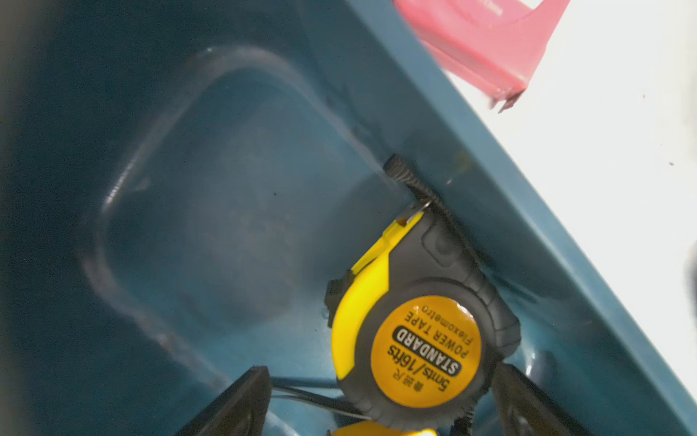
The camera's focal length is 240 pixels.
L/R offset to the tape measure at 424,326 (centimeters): right 2.1
